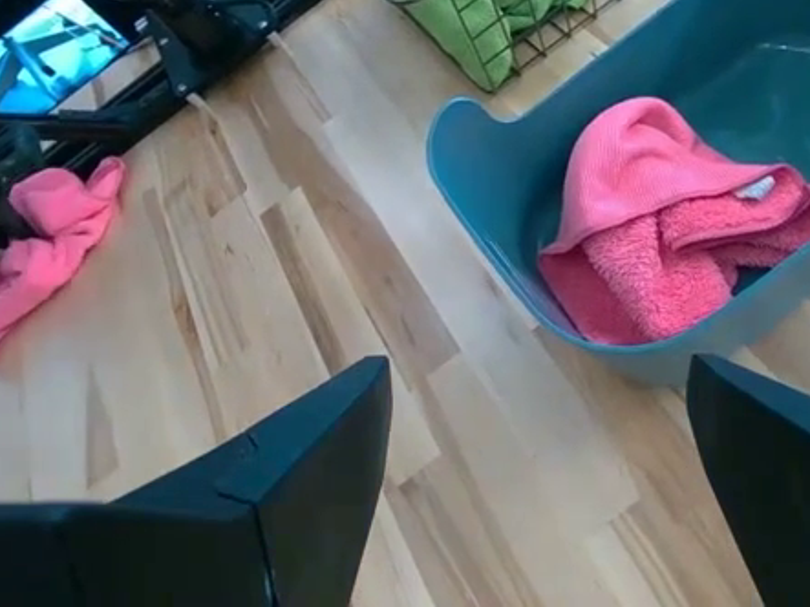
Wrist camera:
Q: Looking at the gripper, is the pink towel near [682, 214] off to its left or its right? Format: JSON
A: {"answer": "right"}
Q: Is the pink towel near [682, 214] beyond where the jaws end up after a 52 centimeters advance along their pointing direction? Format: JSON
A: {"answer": false}
